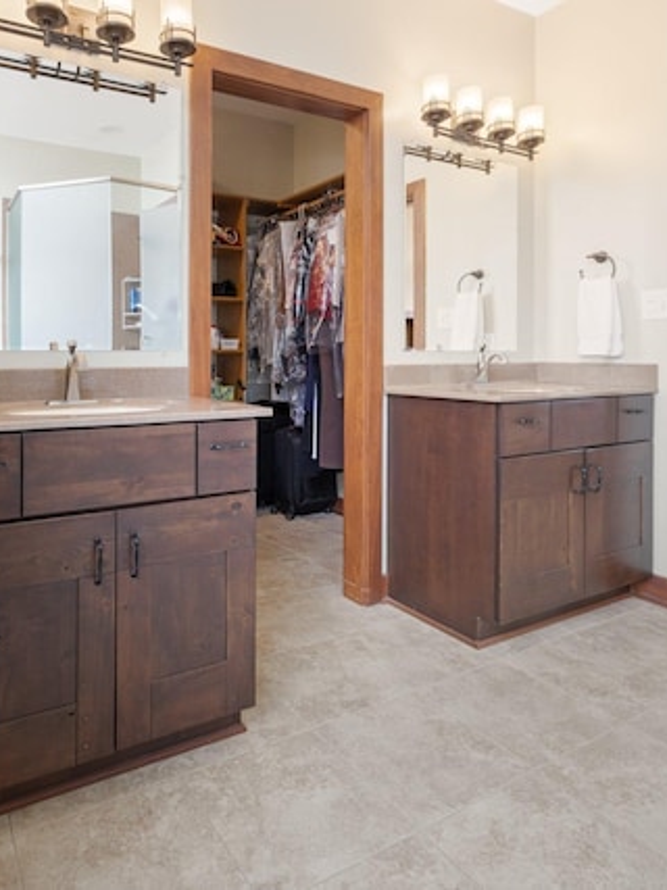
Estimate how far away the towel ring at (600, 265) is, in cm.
286.3
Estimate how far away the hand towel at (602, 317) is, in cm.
284.4
